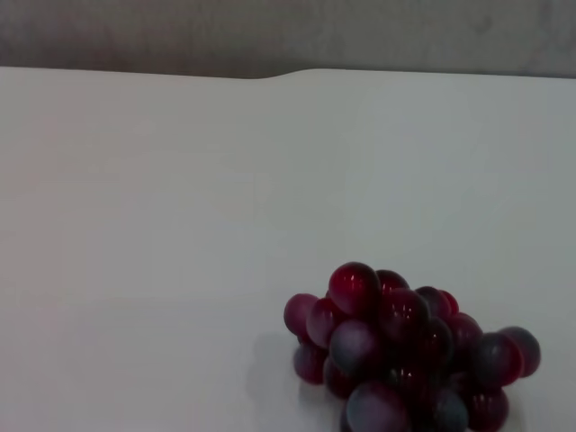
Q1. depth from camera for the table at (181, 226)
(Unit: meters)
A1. 0.311 meters.

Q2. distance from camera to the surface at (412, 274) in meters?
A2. 0.280 meters.

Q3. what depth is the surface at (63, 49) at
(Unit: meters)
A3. 0.502 meters.

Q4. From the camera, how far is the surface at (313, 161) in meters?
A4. 0.357 meters.

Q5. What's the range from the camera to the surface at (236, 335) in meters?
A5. 0.253 meters.

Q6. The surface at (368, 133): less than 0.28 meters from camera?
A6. No.

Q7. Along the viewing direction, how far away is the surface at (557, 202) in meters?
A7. 0.322 meters.

